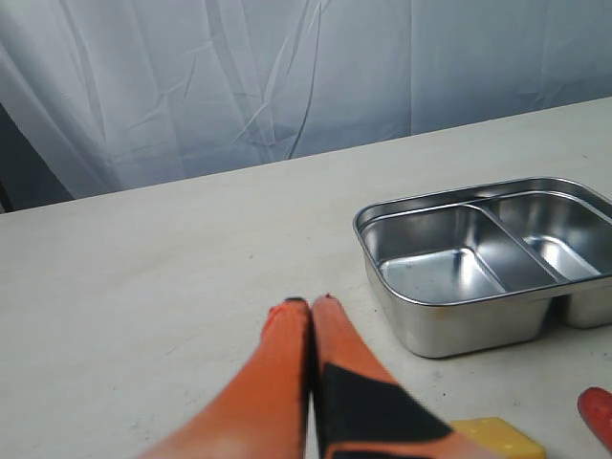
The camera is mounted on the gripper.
- How far away does the lunch box at <459, 330> sit from the point where this was shot?
1: 325mm
2: 551mm
- 1
- The lunch box at <459, 330> from the spot at pixel <474, 92>, distance?
1: 547mm
2: 286mm
- 1
- What's the range from the camera to the spot at pixel <380, 17>?
1: 450mm
2: 684mm
- 2
